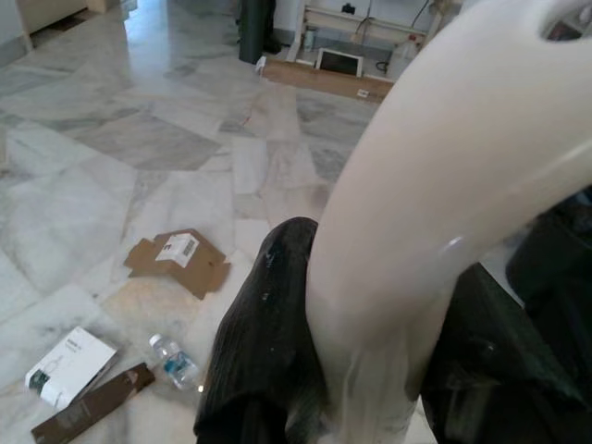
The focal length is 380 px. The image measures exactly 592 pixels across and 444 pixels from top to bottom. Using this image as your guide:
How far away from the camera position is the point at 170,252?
90.5 cm

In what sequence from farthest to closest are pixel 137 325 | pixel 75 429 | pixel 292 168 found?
pixel 292 168
pixel 137 325
pixel 75 429

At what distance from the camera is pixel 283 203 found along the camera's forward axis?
3.921 ft

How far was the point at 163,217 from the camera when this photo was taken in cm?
106.6

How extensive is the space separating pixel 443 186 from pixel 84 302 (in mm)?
954

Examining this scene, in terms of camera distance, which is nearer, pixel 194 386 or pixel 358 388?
pixel 358 388

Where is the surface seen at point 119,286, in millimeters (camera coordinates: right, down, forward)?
(-426, 166, 889)

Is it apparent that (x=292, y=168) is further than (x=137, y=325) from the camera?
Yes

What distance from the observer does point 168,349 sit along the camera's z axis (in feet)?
2.536

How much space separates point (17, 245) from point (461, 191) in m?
1.127

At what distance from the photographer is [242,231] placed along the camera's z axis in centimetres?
107.8

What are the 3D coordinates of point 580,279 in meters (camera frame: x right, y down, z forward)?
(0.677, 0.150, 0.888)

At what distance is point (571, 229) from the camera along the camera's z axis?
906 mm

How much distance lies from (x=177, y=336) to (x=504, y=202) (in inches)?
33.62

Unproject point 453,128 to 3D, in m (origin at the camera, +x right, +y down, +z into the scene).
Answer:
(0.026, -0.015, 0.062)

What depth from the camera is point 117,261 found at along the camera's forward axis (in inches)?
36.83

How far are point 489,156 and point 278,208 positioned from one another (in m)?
1.116

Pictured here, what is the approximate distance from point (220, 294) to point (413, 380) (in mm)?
886

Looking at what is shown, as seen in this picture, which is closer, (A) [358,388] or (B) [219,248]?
(A) [358,388]

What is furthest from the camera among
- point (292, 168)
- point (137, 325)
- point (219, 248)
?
point (292, 168)

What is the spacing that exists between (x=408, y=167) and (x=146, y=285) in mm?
935

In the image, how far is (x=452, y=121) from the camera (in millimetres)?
61

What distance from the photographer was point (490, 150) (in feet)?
0.202
